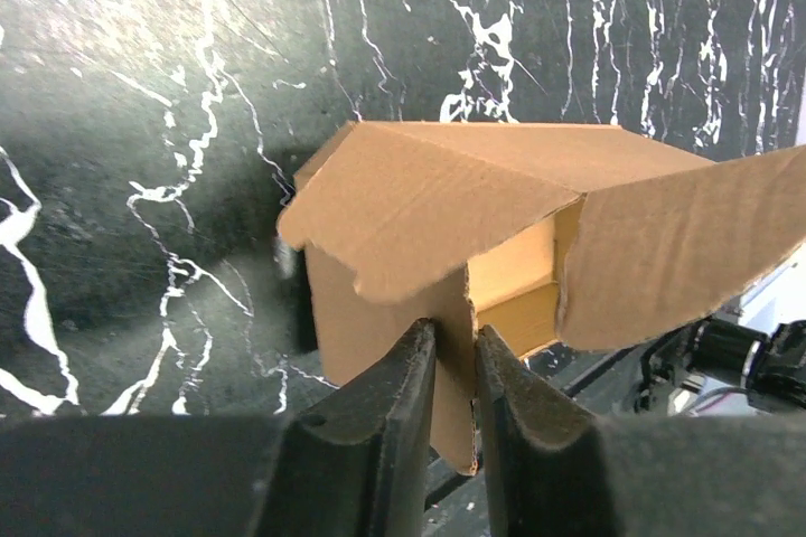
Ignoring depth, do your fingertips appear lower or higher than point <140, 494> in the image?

higher

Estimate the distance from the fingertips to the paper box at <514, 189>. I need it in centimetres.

4.9

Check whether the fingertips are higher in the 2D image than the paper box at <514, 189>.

no

